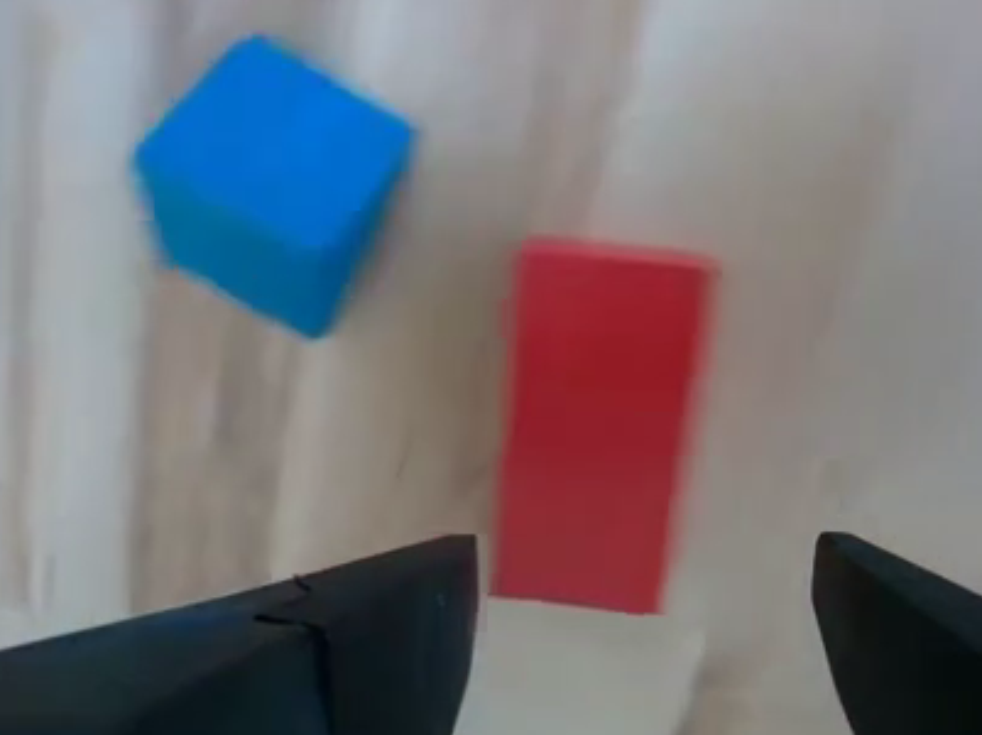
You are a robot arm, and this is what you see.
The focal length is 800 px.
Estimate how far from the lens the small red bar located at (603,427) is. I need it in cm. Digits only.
12.7
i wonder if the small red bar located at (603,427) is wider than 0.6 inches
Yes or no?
Yes.
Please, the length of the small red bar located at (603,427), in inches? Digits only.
2.4
